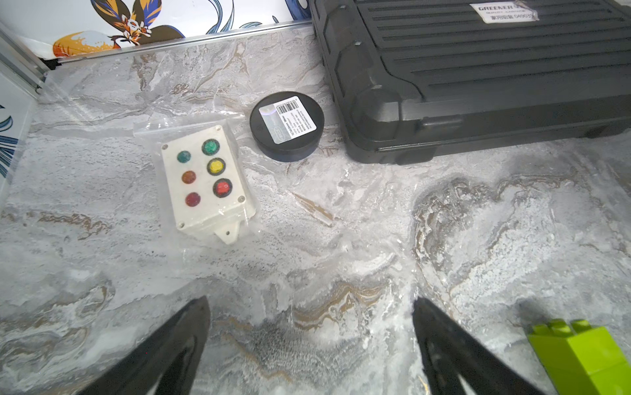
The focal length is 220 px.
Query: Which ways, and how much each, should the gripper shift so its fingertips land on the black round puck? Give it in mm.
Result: Left by 26 mm, up by 34 mm, forward by 180 mm.
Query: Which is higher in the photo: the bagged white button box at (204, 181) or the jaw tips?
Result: The bagged white button box at (204, 181).
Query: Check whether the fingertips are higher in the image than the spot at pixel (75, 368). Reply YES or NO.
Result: YES.
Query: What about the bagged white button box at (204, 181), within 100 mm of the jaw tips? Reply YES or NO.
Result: NO.
